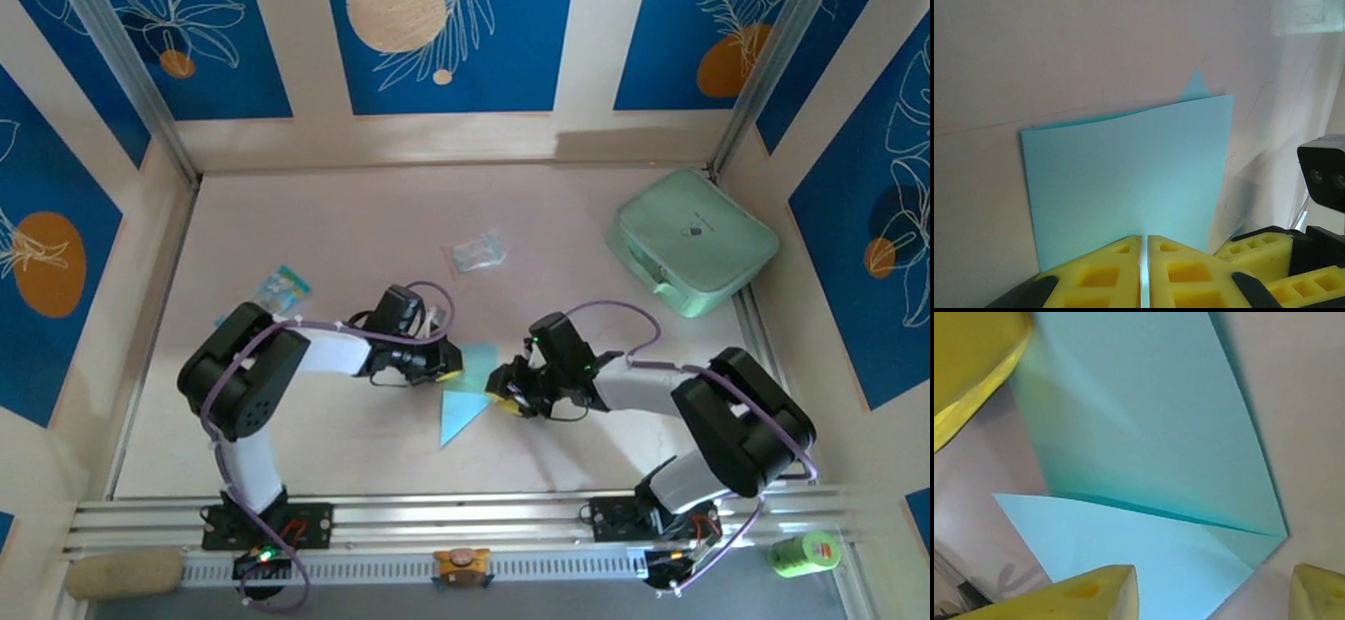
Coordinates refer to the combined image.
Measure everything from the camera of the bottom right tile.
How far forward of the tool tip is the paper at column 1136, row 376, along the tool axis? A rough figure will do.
approx. 2 centimetres

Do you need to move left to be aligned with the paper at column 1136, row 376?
yep

